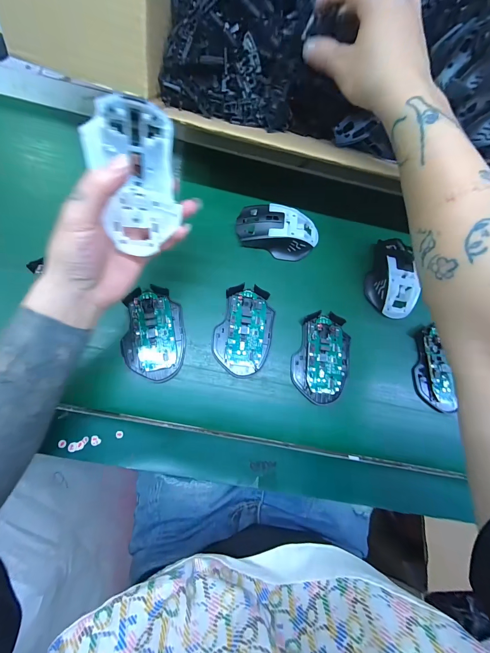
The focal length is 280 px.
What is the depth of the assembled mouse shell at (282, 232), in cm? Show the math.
Opposite edges: (238, 216), (316, 245)
Actual span ≈ 11.8 cm
Span in the image = √((316 - 238)² + (245 - 216)²) = 83 px
Distance from the camera = focal length × actual span / span in the image = 280 × 11.8 / 83 = 39.8 cm
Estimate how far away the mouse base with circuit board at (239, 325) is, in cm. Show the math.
Opposite edges: (255, 284), (236, 377)
Actual span ≈ 12.2 cm
Span in the image = √((255 - 236)² + (377 - 284)²) = 95 px
Distance from the camera = focal length × actual span / span in the image = 280 × 12.2 / 95 = 36.0 cm
